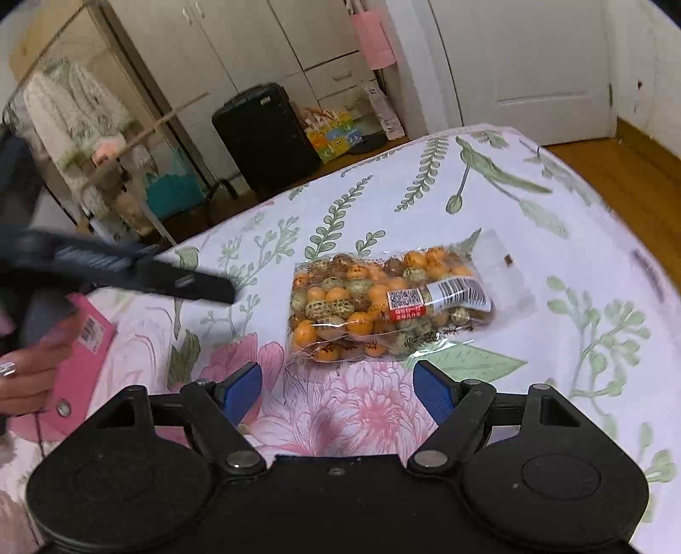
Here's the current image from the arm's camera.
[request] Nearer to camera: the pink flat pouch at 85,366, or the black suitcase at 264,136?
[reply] The pink flat pouch.
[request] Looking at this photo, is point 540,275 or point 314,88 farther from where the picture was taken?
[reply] Point 314,88.
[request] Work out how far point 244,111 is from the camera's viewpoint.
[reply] 50.1 inches.
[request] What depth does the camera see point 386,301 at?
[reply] 8.0 inches.
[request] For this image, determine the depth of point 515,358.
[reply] 6.6 inches.
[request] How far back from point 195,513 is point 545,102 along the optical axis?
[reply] 34.8 inches.
